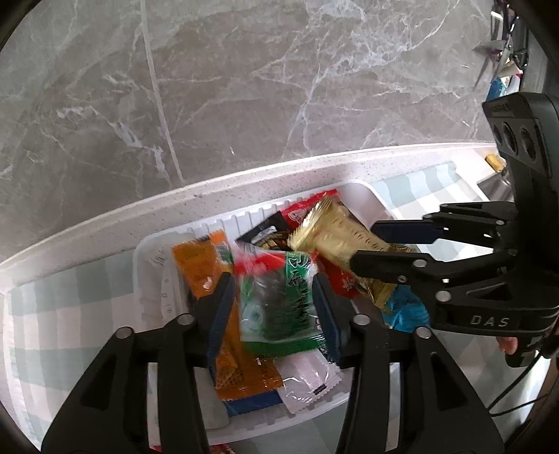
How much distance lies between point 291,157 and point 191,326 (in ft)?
0.628

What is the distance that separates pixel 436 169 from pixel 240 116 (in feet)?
1.247

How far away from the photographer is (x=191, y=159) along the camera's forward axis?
0.583ft

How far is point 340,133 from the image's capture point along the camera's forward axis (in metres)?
0.216

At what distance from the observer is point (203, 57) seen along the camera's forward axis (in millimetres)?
113

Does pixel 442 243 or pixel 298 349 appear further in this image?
pixel 442 243

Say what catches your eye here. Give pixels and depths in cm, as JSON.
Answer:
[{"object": "white bin", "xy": [367, 190], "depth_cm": 24.3}, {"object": "green packet", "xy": [276, 300], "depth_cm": 13.4}]

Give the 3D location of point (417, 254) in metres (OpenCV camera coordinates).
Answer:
(0.080, 0.017, 0.100)

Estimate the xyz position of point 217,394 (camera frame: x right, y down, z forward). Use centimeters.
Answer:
(-3.5, 10.8, 10.3)

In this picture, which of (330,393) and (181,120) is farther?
(181,120)

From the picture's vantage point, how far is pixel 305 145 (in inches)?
8.42

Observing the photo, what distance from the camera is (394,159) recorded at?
0.862 feet

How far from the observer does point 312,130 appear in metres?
0.201

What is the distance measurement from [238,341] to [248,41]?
0.667ft

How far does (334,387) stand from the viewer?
0.123 meters

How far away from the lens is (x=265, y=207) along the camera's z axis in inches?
8.74

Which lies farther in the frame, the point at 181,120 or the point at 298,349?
the point at 181,120

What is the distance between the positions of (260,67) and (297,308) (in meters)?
0.177
